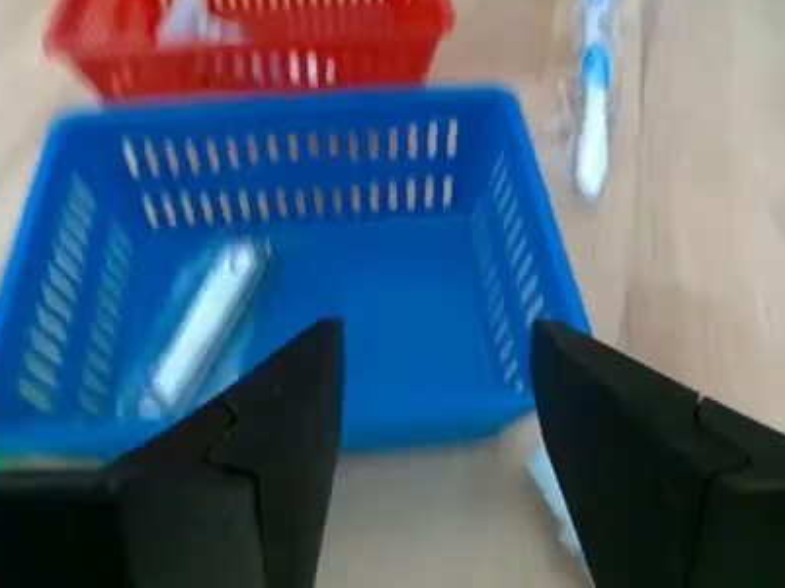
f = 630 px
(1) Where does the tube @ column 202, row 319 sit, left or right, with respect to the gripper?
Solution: left
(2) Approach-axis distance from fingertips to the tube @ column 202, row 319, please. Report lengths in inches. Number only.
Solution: 4
